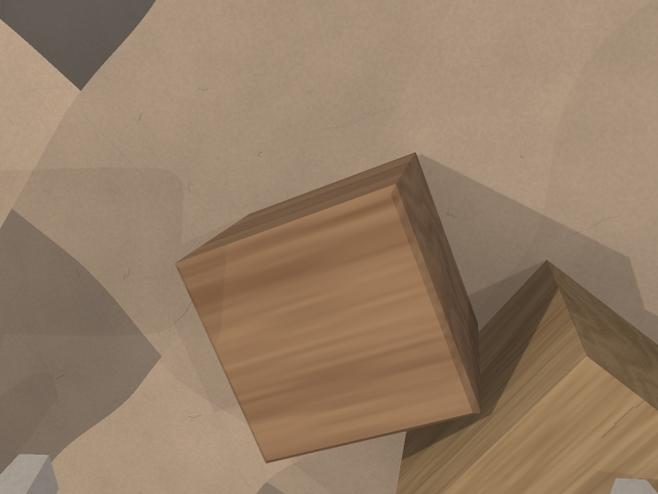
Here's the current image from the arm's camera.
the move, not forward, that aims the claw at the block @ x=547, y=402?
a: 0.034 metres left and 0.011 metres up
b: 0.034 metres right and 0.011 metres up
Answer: b
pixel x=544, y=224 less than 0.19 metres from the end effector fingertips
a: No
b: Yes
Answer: b
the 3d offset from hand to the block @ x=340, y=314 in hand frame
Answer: 0.001 metres right, 0.016 metres up and 0.022 metres forward
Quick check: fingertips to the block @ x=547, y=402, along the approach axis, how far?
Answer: 0.007 metres
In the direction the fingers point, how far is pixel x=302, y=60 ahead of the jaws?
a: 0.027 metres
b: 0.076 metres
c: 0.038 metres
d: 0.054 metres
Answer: b
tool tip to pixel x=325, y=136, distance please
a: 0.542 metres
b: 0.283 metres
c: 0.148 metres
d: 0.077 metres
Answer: d
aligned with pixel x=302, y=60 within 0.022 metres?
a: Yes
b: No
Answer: b
